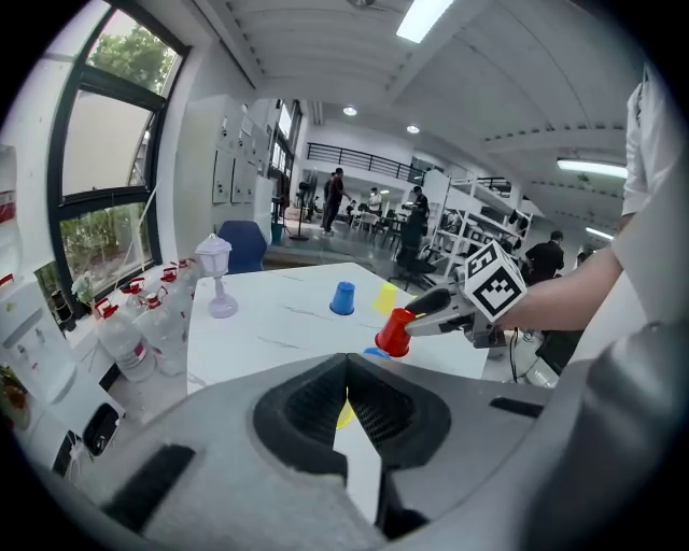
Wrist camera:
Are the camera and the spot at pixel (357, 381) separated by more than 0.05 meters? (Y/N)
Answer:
Y.
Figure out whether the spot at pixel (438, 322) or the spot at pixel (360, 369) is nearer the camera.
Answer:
The spot at pixel (360, 369).
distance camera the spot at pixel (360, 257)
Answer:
2.945 meters.
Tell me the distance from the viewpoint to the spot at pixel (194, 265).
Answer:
1.098 meters.
